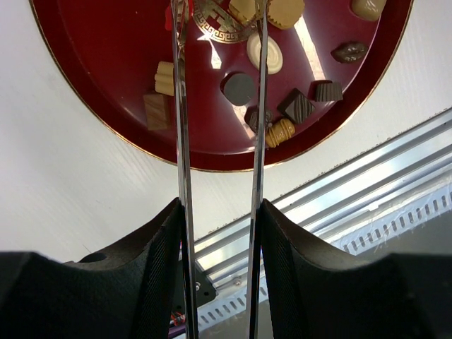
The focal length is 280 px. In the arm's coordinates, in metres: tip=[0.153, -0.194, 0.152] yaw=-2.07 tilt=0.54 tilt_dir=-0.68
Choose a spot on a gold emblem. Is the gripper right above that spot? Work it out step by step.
Gold emblem: pixel (215, 22)
Where the gripper would land: (207, 142)
Error right in the picture ≈ 0.009 m
Error up in the picture ≈ 0.107 m
Picture right, in the arm's axes = (cos(yaw), sin(yaw)) = (cos(-2.07), sin(-2.07)) = (-0.479, -0.878)
Picture up, in the arm's axes = (-sin(yaw), cos(yaw)) = (0.878, -0.479)
Move = error right * picture right + error up * picture up = 0.009 * (-0.479, -0.878) + 0.107 * (0.878, -0.479) = (0.090, -0.059) m
Target = tip + move = (0.153, -0.194) + (0.090, -0.059) = (0.243, -0.253) m
Length of the move = sqrt(0.090^2 + (-0.059)^2) = 0.108 m
Lined up (within 0.02 m)? 0.108 >= 0.02, so no
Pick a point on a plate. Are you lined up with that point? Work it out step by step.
Plate: pixel (109, 45)
Where the gripper would land: (207, 142)
Error right in the picture ≈ -0.084 m
Error up in the picture ≈ 0.089 m
Picture right, in the arm's axes = (cos(yaw), sin(yaw)) = (cos(-2.07), sin(-2.07)) = (-0.479, -0.878)
Picture up, in the arm's axes = (-sin(yaw), cos(yaw)) = (0.878, -0.479)
Move = error right * picture right + error up * picture up = -0.084 * (-0.479, -0.878) + 0.089 * (0.878, -0.479) = (0.118, 0.031) m
Target = tip + move = (0.153, -0.194) + (0.118, 0.031) = (0.271, -0.163) m
Length of the move = sqrt(0.118^2 + 0.031^2) = 0.122 m
Lined up (within 0.02 m)? 0.122 >= 0.02, so no
